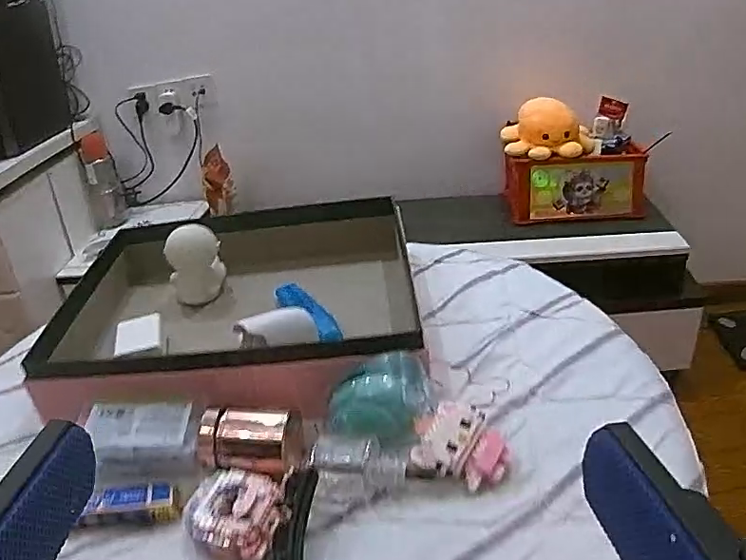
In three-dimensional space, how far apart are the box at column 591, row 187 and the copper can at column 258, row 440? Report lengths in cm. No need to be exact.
115

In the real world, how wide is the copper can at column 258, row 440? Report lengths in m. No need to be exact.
0.04

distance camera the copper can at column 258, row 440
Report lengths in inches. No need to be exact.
12

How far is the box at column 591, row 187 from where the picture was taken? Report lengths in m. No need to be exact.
1.24

